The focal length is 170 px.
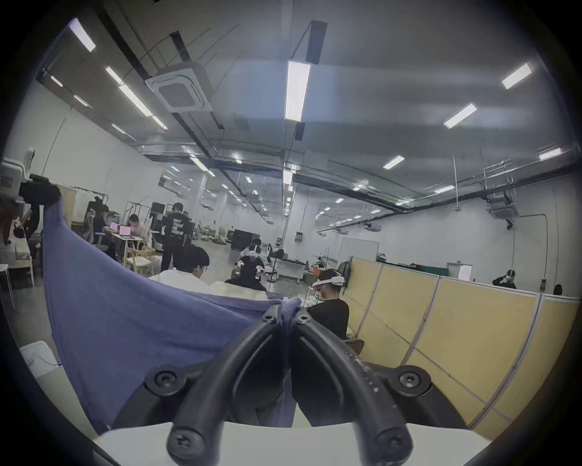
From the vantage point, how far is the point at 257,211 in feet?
24.204

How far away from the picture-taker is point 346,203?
7.671 m

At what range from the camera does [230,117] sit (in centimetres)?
502.8

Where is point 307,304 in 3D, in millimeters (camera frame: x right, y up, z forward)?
(264, -1131, 2591)

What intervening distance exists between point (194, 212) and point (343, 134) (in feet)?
22.297

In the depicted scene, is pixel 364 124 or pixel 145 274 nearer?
pixel 145 274

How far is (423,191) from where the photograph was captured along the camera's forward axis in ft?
21.500

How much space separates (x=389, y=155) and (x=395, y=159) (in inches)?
11.35

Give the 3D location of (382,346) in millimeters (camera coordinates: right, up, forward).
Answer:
(1007, -1246, 1469)

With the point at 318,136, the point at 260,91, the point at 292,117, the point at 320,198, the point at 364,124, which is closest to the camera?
the point at 292,117

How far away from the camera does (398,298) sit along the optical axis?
1540 millimetres

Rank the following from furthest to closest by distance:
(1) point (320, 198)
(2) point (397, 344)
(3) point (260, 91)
1. (1) point (320, 198)
2. (3) point (260, 91)
3. (2) point (397, 344)

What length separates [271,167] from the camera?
613.9cm

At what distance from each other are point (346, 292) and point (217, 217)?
650.4 cm

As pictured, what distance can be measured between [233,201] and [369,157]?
602.5 centimetres

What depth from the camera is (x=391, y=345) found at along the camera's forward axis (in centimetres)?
132.7

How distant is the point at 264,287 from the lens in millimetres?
2886

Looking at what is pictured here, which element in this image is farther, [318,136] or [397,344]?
[318,136]

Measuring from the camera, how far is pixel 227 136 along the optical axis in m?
6.277

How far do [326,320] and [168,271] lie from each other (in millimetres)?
1236

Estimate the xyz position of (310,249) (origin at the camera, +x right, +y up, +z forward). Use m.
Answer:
(0.767, -0.649, 6.911)

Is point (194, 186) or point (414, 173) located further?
point (194, 186)

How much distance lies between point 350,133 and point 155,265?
255.16 inches
